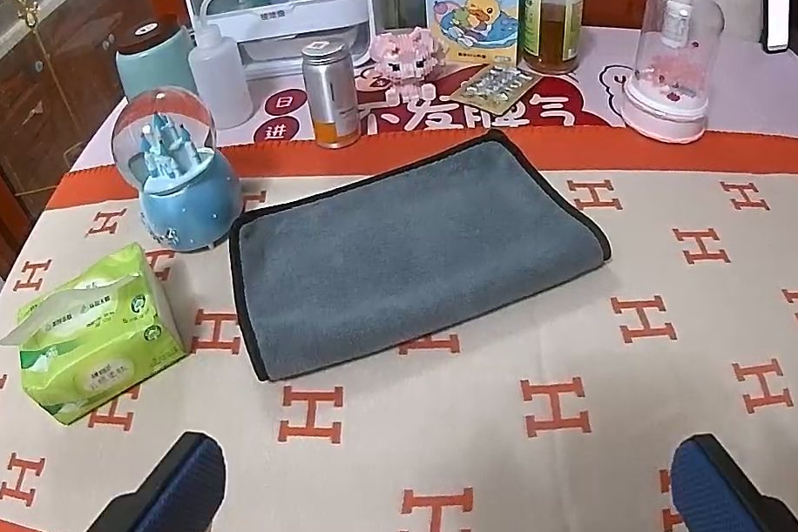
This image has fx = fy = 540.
(1) Disregarding distance from the camera, which is smaller: the pink dome or the grey towel at pixel (415, 255)?
Solution: pink dome
(2) The blue snow globe stays put; if you carried the grey towel at pixel (415, 255) there, would you move it right or left across the image?
Solution: left
(3) Down or up in the picture: which way must the can go to end up at the green tissue pack?
Solution: down
